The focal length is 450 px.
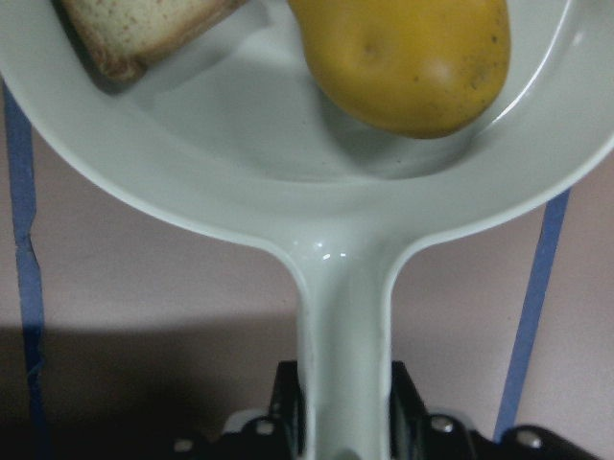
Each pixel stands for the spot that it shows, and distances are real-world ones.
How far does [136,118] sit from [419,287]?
14.6 cm

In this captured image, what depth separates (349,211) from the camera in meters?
0.166

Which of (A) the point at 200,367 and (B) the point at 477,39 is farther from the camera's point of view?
(A) the point at 200,367

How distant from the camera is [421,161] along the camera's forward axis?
18.9cm

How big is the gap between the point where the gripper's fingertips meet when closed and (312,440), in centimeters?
2.6

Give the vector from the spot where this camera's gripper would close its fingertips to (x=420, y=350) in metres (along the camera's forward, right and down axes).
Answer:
(0.065, 0.045, 0.003)

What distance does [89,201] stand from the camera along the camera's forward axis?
19.6 cm

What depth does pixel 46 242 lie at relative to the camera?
0.199m

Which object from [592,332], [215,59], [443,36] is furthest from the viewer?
[592,332]

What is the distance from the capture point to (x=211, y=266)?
20.7 centimetres

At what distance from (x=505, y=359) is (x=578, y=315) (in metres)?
0.043

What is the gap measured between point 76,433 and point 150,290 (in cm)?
8.8

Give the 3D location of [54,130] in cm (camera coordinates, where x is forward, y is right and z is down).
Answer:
(12.8, -7.3, -2.8)

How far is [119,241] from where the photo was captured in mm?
201

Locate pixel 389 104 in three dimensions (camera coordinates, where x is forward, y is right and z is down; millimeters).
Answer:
(146, 26, -41)

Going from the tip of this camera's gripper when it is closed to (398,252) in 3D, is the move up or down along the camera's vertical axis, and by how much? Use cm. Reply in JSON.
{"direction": "up", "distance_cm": 5.0}

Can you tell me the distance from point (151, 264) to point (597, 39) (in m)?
0.205

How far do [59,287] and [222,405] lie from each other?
96 millimetres

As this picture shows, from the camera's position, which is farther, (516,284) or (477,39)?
(516,284)

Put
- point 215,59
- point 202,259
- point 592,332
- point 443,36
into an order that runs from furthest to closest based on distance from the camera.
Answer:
point 592,332
point 202,259
point 215,59
point 443,36

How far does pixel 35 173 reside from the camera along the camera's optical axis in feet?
0.626

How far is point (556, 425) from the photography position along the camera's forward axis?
24.2 centimetres

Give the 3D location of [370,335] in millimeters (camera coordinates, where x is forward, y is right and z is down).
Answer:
(142, 20, 34)

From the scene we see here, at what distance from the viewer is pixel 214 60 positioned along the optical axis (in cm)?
17.6

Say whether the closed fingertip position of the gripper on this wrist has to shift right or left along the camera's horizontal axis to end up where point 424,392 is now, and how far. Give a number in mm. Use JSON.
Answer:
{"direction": "right", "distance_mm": 48}

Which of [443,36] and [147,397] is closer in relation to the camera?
[443,36]

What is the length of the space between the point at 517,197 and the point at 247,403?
16.1 cm
